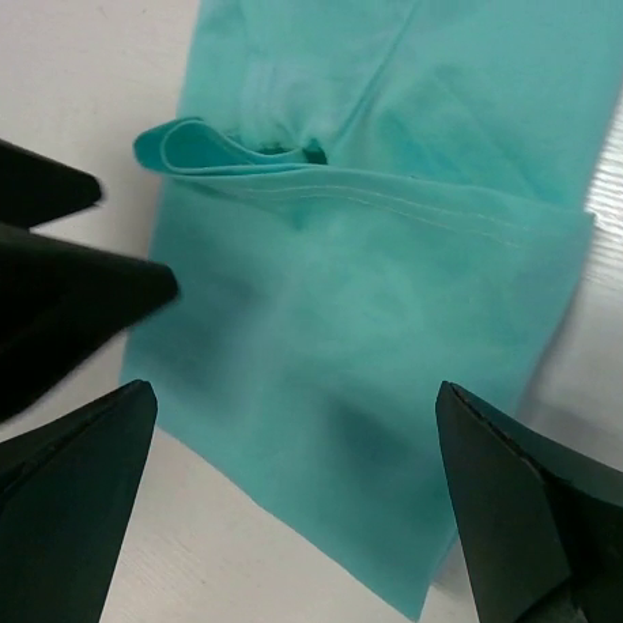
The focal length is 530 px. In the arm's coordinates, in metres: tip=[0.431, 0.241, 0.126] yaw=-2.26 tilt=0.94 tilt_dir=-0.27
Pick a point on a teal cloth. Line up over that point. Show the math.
Teal cloth: pixel (408, 264)
Where the gripper would land: (412, 361)
Gap right in the image ≈ -0.002 m
Gap up in the image ≈ 0.043 m
Image right, in the arm's axes = (cos(yaw), sin(yaw)) = (cos(-2.26), sin(-2.26)) = (-0.636, -0.772)
Image up, in the arm's axes = (-sin(yaw), cos(yaw)) = (0.772, -0.636)
Move = gap right * image right + gap up * image up = -0.002 * (-0.636, -0.772) + 0.043 * (0.772, -0.636) = (0.034, -0.026) m
Target = tip + move = (0.431, 0.241) + (0.034, -0.026) = (0.465, 0.215) m
Length of the move = sqrt(0.034^2 + (-0.026)^2) = 0.043 m
Already lined up (within 0.02 m)? 0.043 >= 0.02, so no
